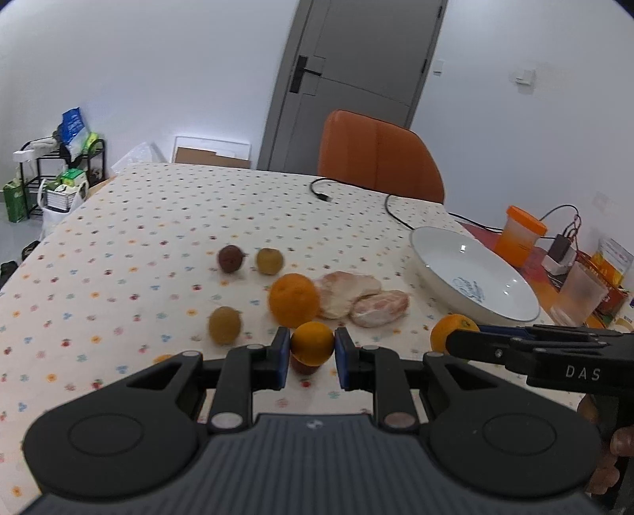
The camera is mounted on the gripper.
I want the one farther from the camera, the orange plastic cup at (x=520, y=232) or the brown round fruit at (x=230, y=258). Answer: It's the orange plastic cup.
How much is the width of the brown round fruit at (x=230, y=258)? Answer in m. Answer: That'd be about 0.025 m.
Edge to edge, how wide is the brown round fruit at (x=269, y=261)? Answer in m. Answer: Just about 0.026 m.
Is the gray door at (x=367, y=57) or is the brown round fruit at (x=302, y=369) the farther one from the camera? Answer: Looks like the gray door.
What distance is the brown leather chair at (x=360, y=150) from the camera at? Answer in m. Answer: 0.714 m, roughly.
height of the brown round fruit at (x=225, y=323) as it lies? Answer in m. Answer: It stands 0.022 m high.
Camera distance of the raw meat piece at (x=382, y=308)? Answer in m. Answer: The depth is 0.254 m.
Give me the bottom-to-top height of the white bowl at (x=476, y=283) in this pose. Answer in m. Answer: Its top is 0.040 m up.
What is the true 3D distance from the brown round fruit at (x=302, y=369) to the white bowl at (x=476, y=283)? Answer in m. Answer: 0.307 m
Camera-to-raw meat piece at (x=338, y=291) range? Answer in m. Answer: 0.263 m or so.
